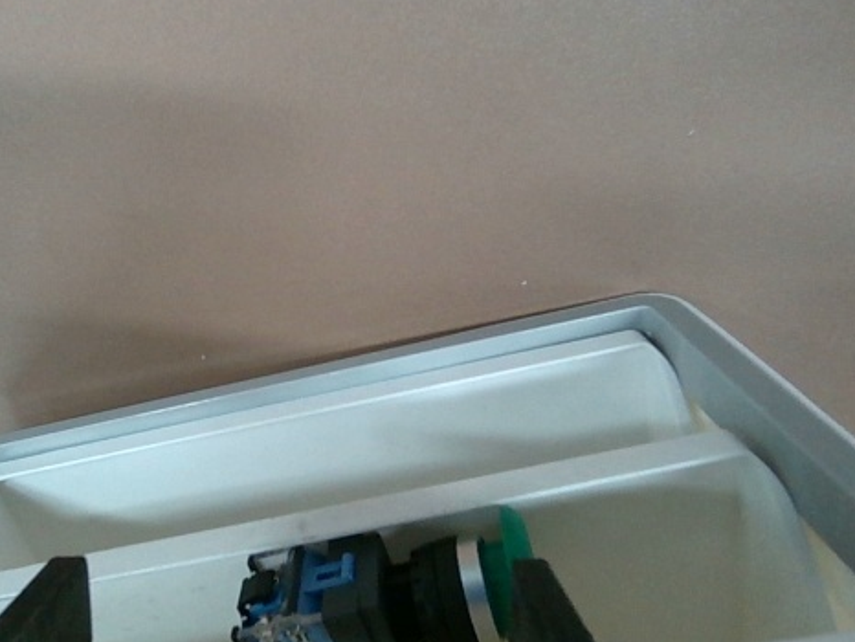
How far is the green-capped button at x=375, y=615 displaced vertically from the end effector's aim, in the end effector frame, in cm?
down by 0.5cm
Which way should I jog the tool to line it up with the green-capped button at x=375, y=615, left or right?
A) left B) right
B
